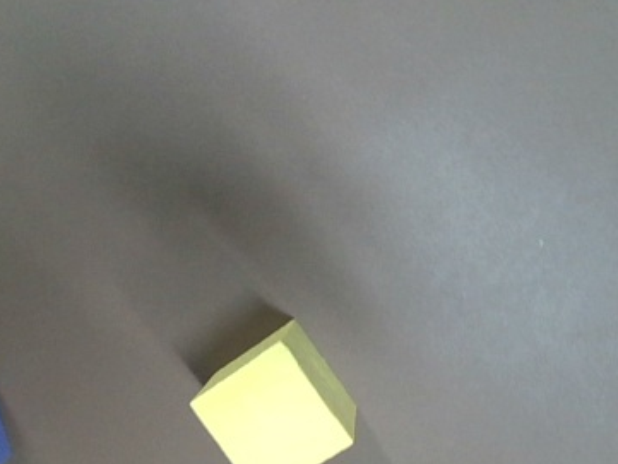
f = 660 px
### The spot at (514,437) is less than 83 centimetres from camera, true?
Yes

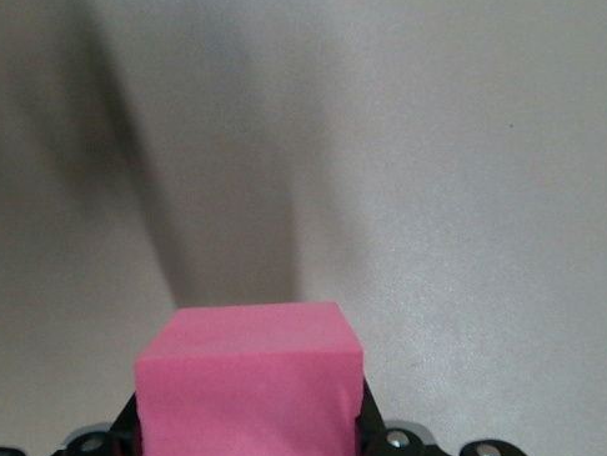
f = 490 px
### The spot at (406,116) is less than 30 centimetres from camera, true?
Yes

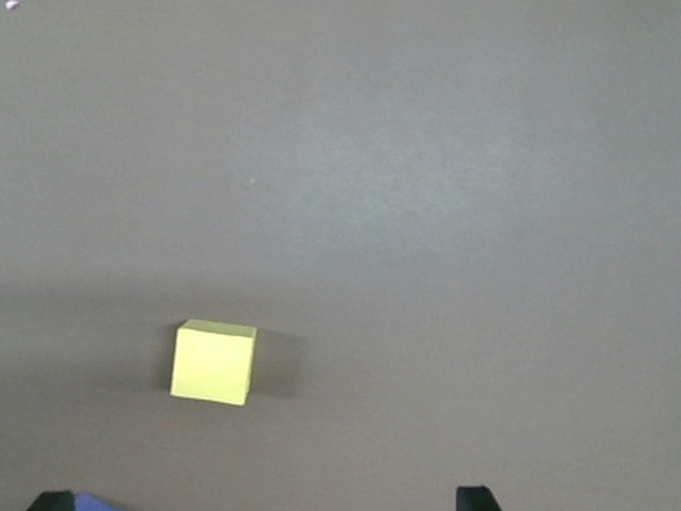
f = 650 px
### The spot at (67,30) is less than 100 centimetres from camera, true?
Yes

